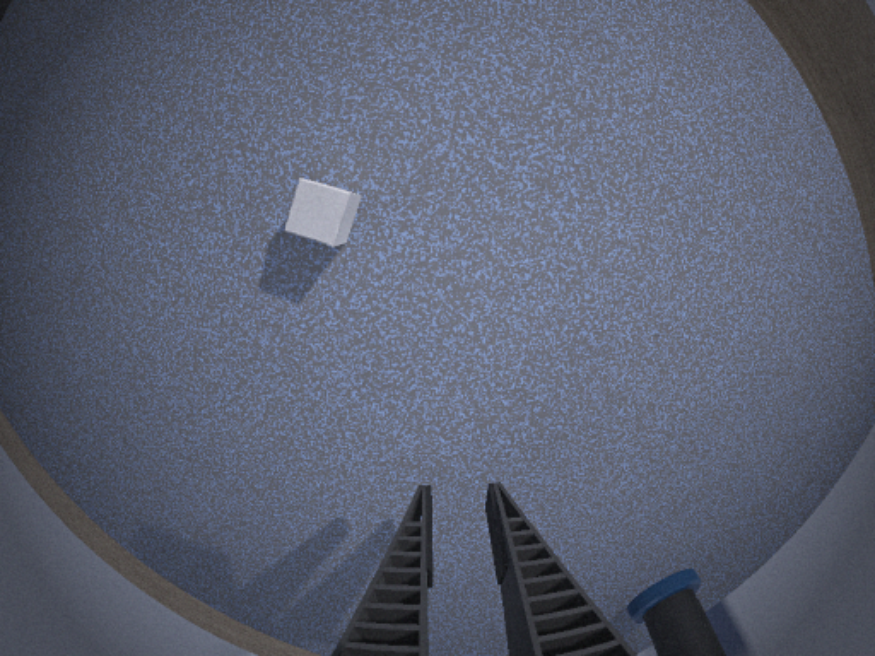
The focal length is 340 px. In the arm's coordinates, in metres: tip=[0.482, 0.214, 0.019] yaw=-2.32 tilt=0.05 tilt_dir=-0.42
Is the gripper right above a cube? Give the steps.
Cube: at (322, 212)
Where the gripper would land: (454, 430)
Error right in the picture ≈ -0.048 m
Error up in the picture ≈ 0.102 m
Picture right, in the arm's axes = (cos(yaw), sin(yaw)) = (cos(-2.32), sin(-2.32)) = (-0.681, -0.732)
Picture up, in the arm's axes = (-sin(yaw), cos(yaw)) = (0.732, -0.681)
Move = error right × picture right + error up × picture up = -0.048 × (-0.681, -0.732) + 0.102 × (0.732, -0.681) = (0.107, -0.034) m
New position = tip + move = (0.482, 0.214) + (0.107, -0.034) = (0.589, 0.180) m
Distance to move = √(0.107² + (-0.034)²) = 0.112 m
Lined up (within 0.02 m)? 0.112 ≥ 0.02, so no
